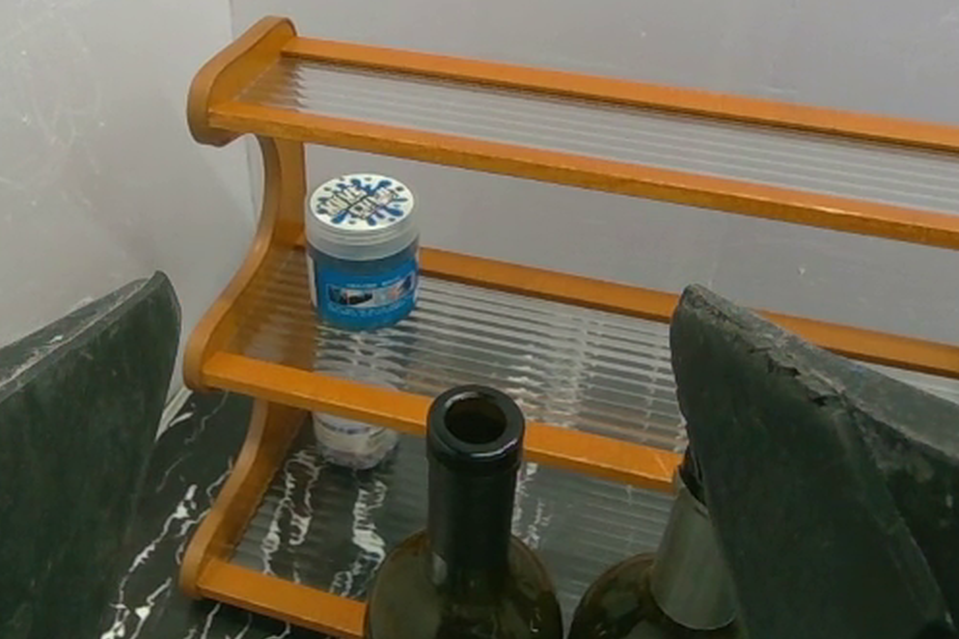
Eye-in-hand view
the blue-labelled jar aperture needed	5.8 cm
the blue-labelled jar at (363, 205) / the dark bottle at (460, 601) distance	23.3 cm
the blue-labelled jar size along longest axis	8.8 cm
